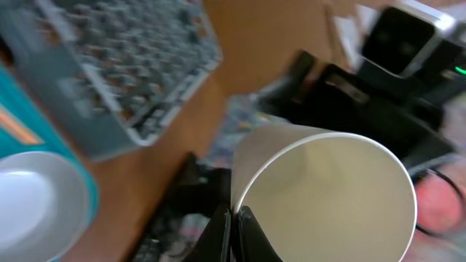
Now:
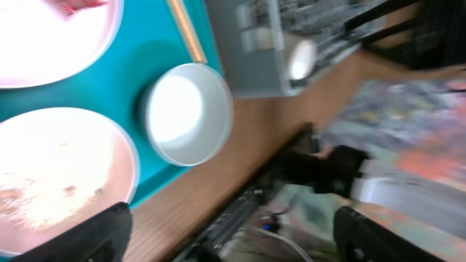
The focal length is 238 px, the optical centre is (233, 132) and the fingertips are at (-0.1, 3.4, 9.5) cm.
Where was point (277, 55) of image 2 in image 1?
[116, 115]
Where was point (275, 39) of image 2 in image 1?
[107, 102]
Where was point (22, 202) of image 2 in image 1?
out of view
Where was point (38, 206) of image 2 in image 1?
out of view
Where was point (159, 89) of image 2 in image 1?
out of view
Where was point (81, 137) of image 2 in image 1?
out of view
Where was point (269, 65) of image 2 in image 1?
[113, 126]
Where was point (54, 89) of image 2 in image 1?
out of view
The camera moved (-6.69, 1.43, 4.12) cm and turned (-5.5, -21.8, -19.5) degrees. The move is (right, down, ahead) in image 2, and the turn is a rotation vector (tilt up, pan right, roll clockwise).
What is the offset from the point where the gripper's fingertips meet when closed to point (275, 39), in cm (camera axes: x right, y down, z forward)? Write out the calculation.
Same point in image 1: (107, 102)
Lens distortion: small
Without the rotation = (107, 102) rotated by (5.5, 21.8, 19.5) degrees = (223, 60)
Parallax in x = 223 - 275 = -52 px
Pixels from centre = 223 - 233 = -10 px
Depth = (focal length * move right - pixels from centre * move ahead) / parallax = (238 * (-6.69) - (-10) * 4.12) / (-52) = (-1592.22 - (-41.2)) / (-52) = -1551.02 / (-52) = 29.8 cm
Right of the camera = (x - centre x) * depth / focal length = (275 - 233) * 29.8 / 238 = 5.3 cm
Down from the camera = (y - centre y) * depth / focal length = (39 - 132) * 29.8 / 238 = -11.6 cm
Offset = (right, down, depth) - fingertips = (5.3, -11.6, 29.8) - (-0.1, 3.4, 9.5) = (5.4, -15.0, 20.3) cm
Between the fingers? no
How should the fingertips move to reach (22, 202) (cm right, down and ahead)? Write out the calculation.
Same point in image 1: out of view, so can't triangulate
Depth by eye: about 20.0 cm
Right of the camera: about -18.1 cm
Down from the camera: about 6.0 cm
Offset = (right, down, depth) - fingertips = (-18.1, 6.0, 20.0) - (-0.1, 3.4, 9.5) = (-18.0, 2.6, 10.5) cm
Between the fingers? no
